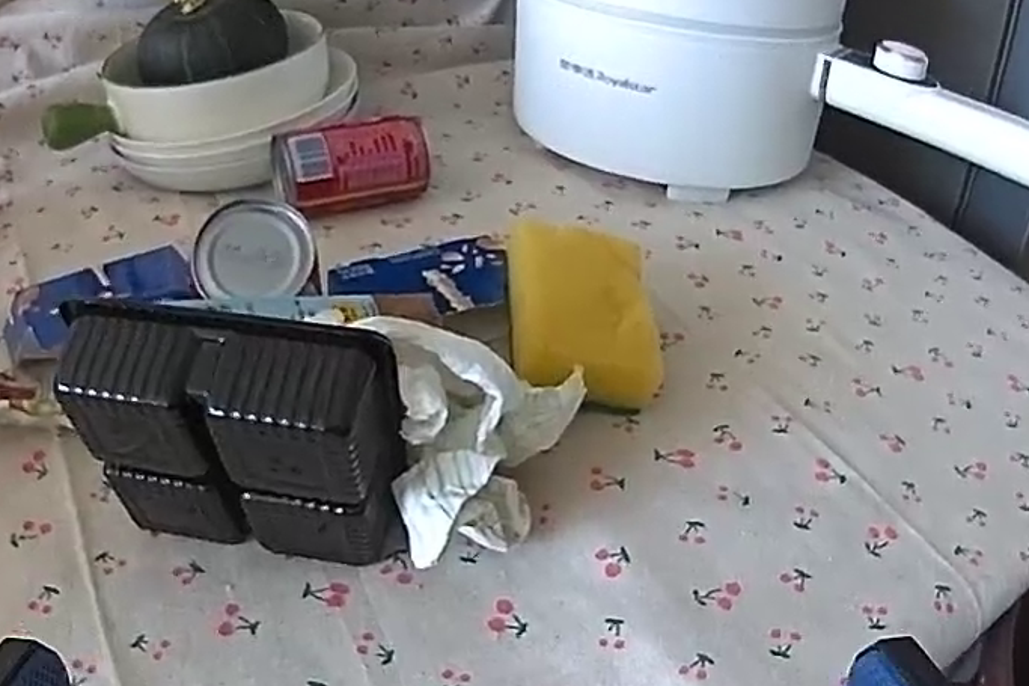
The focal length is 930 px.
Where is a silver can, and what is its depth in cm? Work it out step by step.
Position in the image: (255, 255)
Opposite edges: (193, 245), (317, 262)
Size in the image = sqrt((317 - 193)^2 + (262 - 245)^2) = 125 px
Real size: about 5.2 cm
Distance from the camera = focal length * real size / size in the image = 930 * 5.2 / 125 = 38.7 cm
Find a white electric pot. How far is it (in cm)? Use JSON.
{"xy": [680, 33], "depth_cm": 50.1}
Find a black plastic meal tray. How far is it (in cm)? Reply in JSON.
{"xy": [232, 427], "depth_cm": 26.9}
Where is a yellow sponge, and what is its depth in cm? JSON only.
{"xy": [586, 314], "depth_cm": 38.8}
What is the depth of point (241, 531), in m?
0.338
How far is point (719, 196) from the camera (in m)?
0.576
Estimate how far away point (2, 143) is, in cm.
59.5
